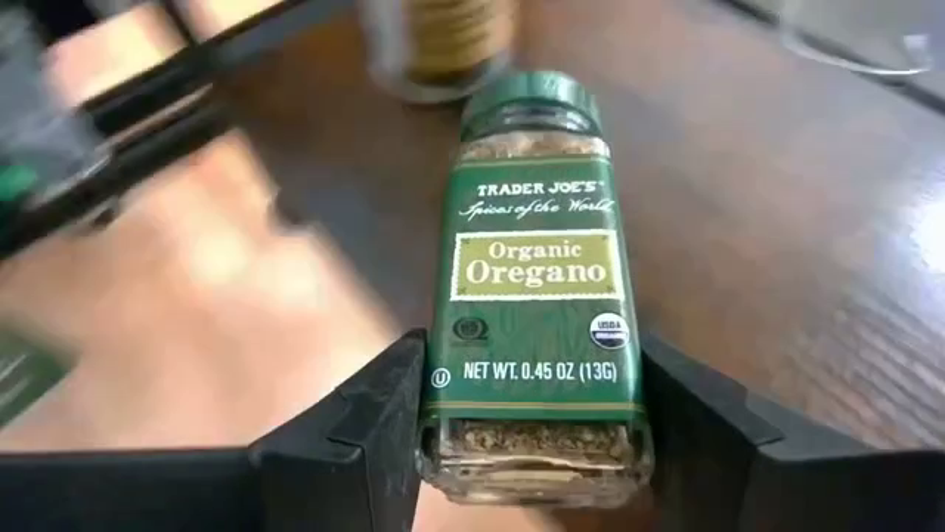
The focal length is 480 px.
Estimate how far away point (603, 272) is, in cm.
9.6
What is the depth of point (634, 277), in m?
0.151
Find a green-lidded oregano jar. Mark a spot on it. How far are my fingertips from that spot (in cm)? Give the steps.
Where the fingertips would meet: at (524, 348), depth ≈ 10.9 cm
Green-lidded oregano jar: at (535, 266), depth ≈ 9.8 cm
Ahead = object depth - fingertip depth = 9.8 - 10.9 = -1.1 cm
Right of the fingertips ≈ 0.1 cm
Down from the fingertips ≈ -1.9 cm
Straight-line distance = √(ahead² + right² + down²) = √((-1.1)² + 0.1² + (-1.9)²) = 2.2 cm
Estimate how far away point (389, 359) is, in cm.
8.7
